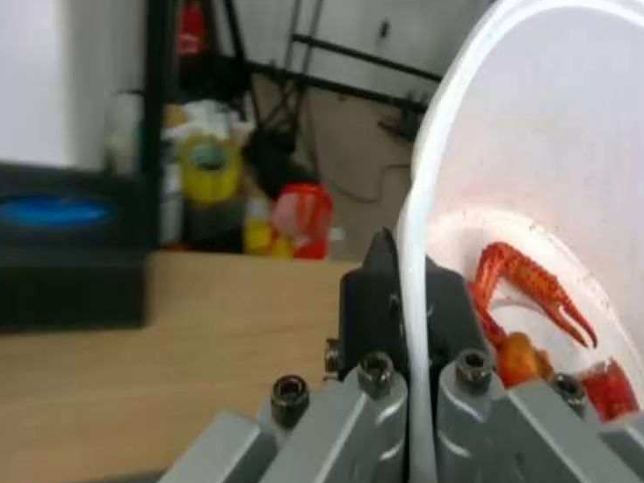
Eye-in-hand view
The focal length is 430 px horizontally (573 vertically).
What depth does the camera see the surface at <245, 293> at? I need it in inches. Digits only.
25.4
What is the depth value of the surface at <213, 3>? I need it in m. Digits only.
2.457
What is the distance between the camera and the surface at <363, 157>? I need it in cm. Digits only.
258.0
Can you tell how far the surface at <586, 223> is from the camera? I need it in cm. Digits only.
21.5
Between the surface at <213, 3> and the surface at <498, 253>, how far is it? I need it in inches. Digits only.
100.5
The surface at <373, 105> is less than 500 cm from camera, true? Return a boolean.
True
